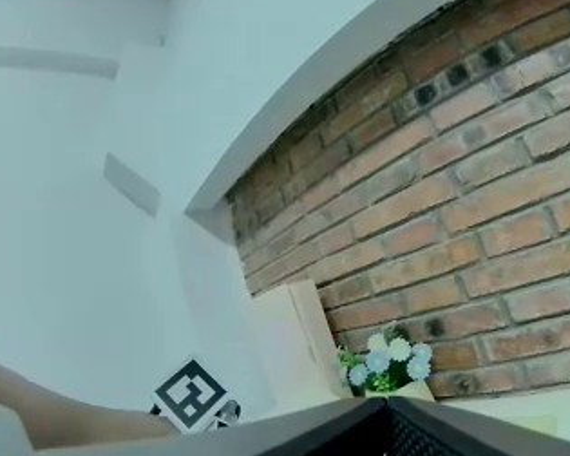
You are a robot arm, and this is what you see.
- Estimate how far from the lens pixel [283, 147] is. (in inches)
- The distance from the camera to pixel [283, 147] is 29 inches.
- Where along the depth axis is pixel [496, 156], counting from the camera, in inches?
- The image puts pixel [496, 156] at a depth of 13 inches.
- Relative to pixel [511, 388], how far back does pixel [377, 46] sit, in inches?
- How much farther pixel [377, 46] is than pixel [511, 388] from the camera: 6 inches.
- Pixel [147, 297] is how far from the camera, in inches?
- Measured from the camera, pixel [147, 297] is 32 inches away.
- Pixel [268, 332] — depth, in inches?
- From where the picture was taken, pixel [268, 332] is about 25 inches away.
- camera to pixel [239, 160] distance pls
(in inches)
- Pixel [239, 160] sits 29 inches from the camera.
